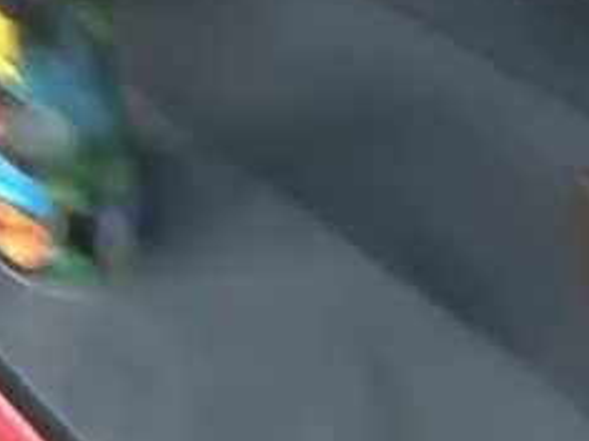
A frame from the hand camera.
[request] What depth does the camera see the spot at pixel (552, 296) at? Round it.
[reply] Approximately 36 cm.
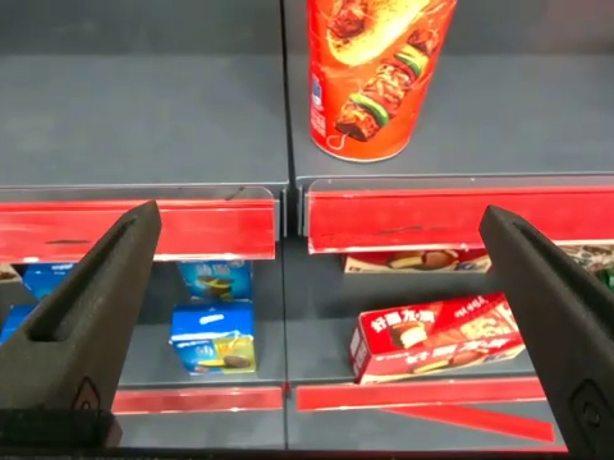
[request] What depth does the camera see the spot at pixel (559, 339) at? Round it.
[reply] Approximately 9 cm.
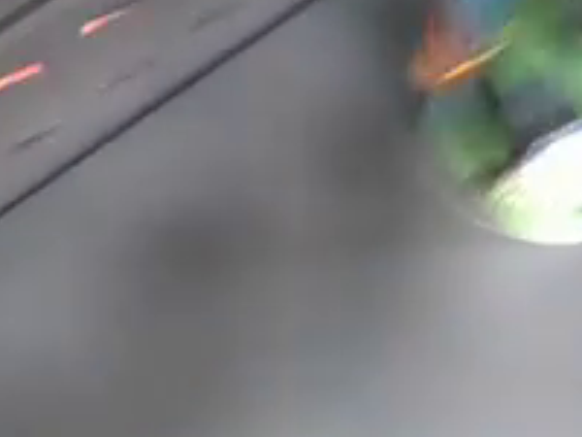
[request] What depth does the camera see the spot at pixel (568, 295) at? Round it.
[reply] Approximately 21 cm.
